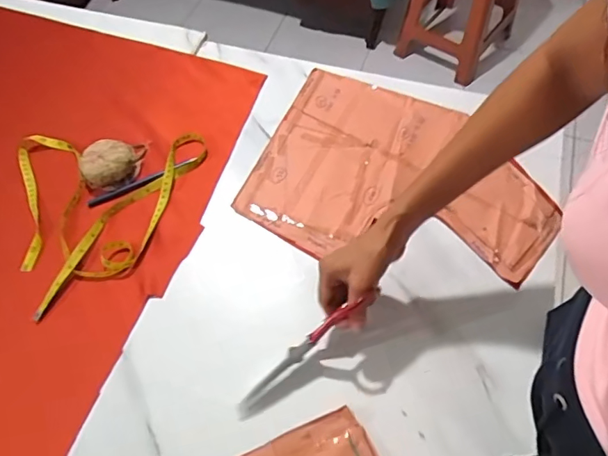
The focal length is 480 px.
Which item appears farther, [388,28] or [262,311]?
[388,28]

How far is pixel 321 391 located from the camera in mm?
540

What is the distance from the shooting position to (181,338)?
573 millimetres

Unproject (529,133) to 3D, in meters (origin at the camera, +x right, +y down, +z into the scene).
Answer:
(0.211, -0.089, 0.452)

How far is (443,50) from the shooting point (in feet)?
5.955

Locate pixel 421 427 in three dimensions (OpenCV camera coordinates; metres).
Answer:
(0.125, 0.213, 0.516)

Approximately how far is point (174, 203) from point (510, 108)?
442 mm

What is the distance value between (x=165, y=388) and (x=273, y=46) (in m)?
1.774

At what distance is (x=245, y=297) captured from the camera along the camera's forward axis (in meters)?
0.605

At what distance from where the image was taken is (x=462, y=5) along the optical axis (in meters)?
1.991

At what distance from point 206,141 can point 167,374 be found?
345 mm

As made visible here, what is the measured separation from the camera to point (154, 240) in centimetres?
64.5

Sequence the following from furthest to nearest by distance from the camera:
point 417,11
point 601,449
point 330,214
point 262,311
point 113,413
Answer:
point 417,11, point 330,214, point 262,311, point 113,413, point 601,449

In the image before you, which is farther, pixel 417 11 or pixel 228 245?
pixel 417 11

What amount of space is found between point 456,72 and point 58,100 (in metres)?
1.450

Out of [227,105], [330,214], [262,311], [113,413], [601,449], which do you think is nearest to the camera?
[601,449]

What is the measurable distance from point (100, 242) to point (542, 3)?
238.8 centimetres

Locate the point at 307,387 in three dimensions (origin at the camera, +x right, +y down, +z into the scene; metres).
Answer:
(0.004, 0.179, 0.543)

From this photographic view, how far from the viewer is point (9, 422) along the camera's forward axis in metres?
0.525

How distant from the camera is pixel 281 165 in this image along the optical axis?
69.8cm

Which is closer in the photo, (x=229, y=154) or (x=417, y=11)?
(x=229, y=154)

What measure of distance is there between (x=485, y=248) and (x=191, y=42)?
0.607 metres

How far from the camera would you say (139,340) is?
0.572 metres
